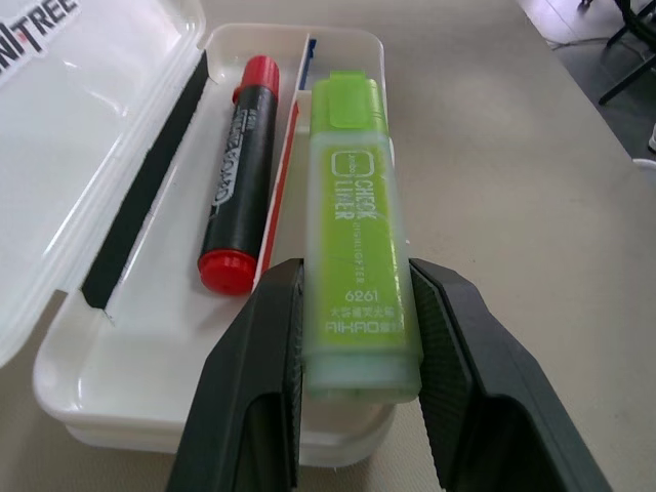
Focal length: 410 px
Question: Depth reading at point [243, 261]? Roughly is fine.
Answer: The depth of point [243, 261] is 12 cm.

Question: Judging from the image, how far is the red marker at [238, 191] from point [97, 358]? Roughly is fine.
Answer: The red marker at [238, 191] and point [97, 358] sit about 7 cm from each other.

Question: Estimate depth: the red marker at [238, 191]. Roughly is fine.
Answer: The red marker at [238, 191] lies at roughly 13 cm from the camera.

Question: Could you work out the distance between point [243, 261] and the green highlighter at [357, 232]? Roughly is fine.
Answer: The vector from point [243, 261] to the green highlighter at [357, 232] has a length of 4 cm.

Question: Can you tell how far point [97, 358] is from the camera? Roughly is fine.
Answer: From the lens, point [97, 358] is about 11 cm away.

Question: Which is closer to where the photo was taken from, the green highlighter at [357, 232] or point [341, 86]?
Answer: Looking at the green highlighter at [357, 232] and point [341, 86], what sits nearer the lens is the green highlighter at [357, 232].

